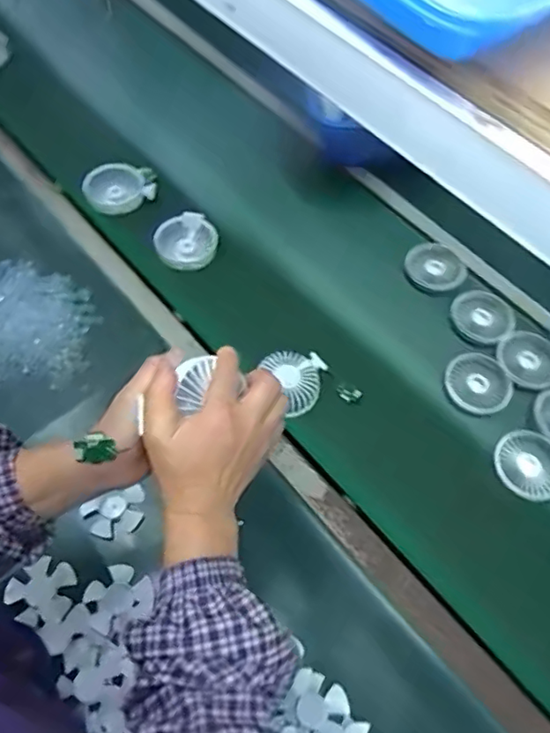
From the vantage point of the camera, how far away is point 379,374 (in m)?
0.80

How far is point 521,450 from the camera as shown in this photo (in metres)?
0.75

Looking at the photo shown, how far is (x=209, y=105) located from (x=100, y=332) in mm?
605

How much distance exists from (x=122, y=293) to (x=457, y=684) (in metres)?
0.64

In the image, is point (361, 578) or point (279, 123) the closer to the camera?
point (361, 578)

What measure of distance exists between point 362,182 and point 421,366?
1.230ft

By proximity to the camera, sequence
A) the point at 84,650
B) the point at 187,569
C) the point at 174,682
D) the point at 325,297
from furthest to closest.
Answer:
the point at 325,297 > the point at 84,650 > the point at 187,569 > the point at 174,682

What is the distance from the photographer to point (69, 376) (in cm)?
75.0

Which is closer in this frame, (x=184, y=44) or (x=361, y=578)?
(x=361, y=578)

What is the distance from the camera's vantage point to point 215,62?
1.15m

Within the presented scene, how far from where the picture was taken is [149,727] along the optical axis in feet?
1.09

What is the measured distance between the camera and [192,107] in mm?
1147

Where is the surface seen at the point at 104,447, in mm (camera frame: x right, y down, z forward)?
(-129, 61, 430)

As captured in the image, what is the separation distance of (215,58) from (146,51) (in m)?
0.15

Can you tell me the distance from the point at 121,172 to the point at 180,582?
74.0cm

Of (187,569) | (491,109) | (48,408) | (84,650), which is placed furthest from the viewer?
(48,408)

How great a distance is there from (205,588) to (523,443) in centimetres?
52.9

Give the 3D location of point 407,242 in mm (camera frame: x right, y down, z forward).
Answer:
(217, -202, 927)

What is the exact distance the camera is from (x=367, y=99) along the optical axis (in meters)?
0.30

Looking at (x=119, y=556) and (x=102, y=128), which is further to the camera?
(x=102, y=128)

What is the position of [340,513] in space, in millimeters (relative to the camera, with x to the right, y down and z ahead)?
(80, 178, 690)

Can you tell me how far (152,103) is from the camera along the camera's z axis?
115.8 centimetres

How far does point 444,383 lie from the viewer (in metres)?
0.78
